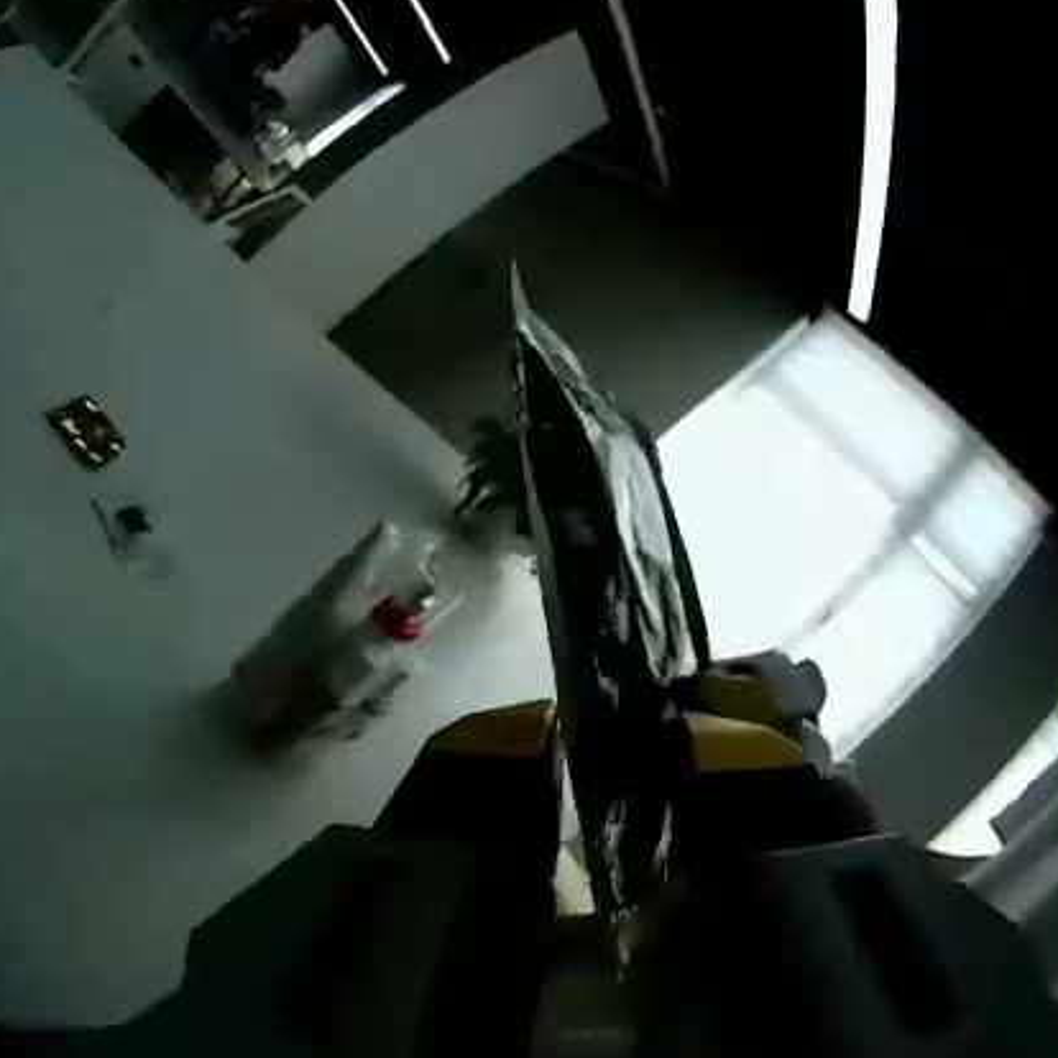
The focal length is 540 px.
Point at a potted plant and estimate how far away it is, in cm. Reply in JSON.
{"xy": [491, 509], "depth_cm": 109.7}
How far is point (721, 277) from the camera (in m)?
3.08
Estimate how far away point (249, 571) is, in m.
0.38
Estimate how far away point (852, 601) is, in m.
2.33
